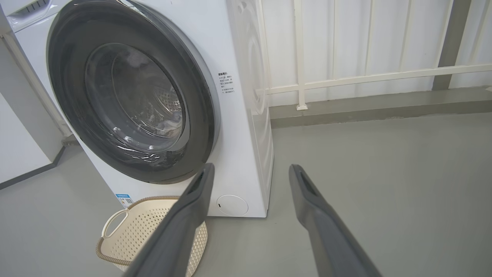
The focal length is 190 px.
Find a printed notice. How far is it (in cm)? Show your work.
Position in the image: (224, 76)
Opposite edges: (224, 71), (228, 92)
Span in the image = sqrt((228 - 224)^2 + (92 - 71)^2) = 21 px
Real span ≈ 4.5 cm
Distance from the camera = focal length * real span / span in the image = 190 * 4.5 / 21 = 40.7 cm
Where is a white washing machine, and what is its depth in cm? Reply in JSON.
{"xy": [147, 64], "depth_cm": 46.1}
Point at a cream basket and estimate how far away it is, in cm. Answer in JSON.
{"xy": [118, 246], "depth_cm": 54.7}
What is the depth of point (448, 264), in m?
0.401
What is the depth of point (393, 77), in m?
1.060
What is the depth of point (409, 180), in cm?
65.3
